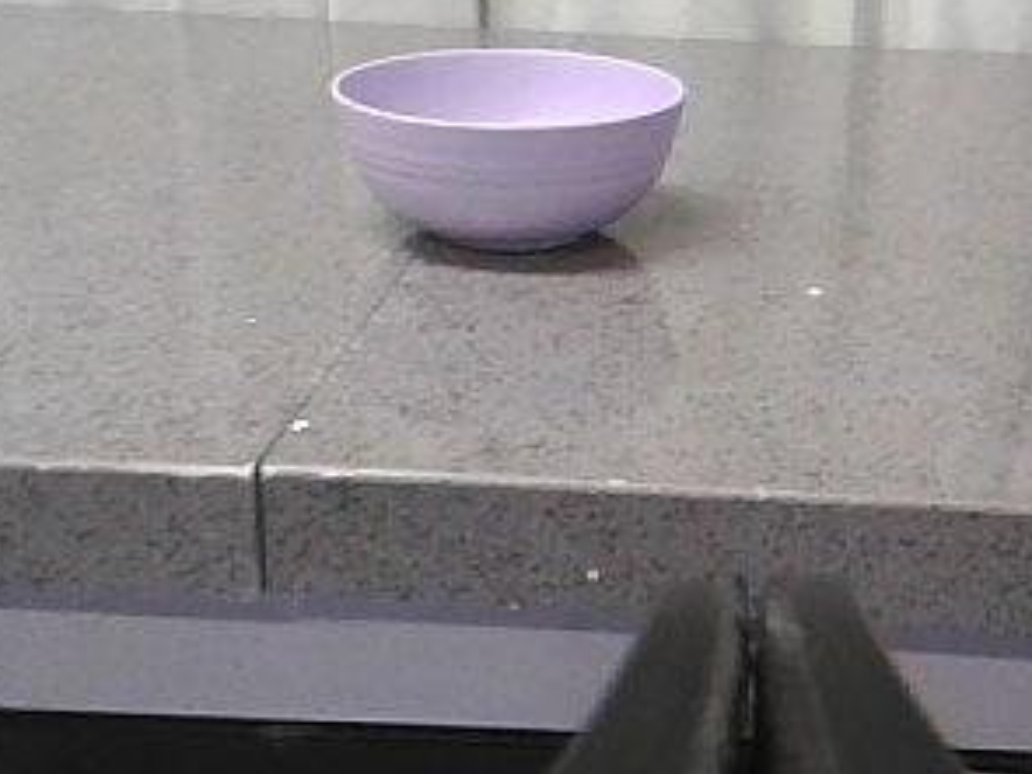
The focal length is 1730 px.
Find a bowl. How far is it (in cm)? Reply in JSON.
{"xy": [516, 152], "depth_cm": 60.7}
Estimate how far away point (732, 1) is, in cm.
108.0
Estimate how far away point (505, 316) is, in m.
0.592
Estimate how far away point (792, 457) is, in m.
0.494
